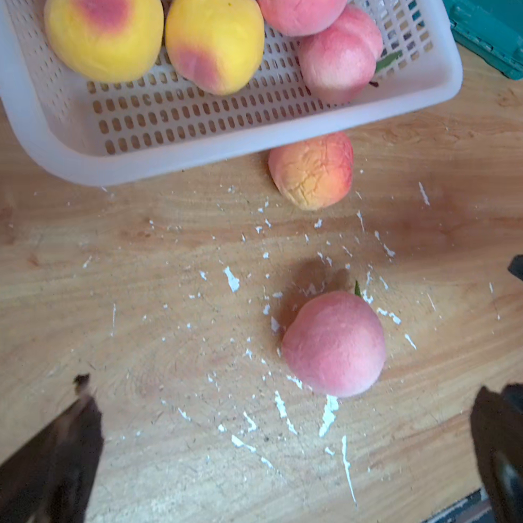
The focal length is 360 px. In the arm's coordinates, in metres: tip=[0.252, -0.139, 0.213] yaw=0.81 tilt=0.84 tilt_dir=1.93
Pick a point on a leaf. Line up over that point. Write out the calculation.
Leaf: pixel (388, 61)
Going straight down, the gripper lands at: (159, 353)
Offset right in the picture: about 0.197 m
Offset up in the picture: about 0.256 m
Picture right, in the arm's axes = (cos(yaw), sin(yaw)) = (cos(0.81), sin(0.81)) = (0.689, 0.724)
Picture up, in the arm's axes = (-sin(yaw), cos(yaw)) = (-0.724, 0.689)
Move = offset right * picture right + offset up * picture up = 0.197 * (0.689, 0.724) + 0.256 * (-0.724, 0.689) = (-0.050, 0.319) m
New position = tip + move = (0.252, -0.139) + (-0.050, 0.319) = (0.202, 0.180) m
Length of the move = sqrt((-0.050)^2 + 0.319^2) = 0.323 m
Lined up to begin with (within 0.02 m)? 0.323 >= 0.02, so no
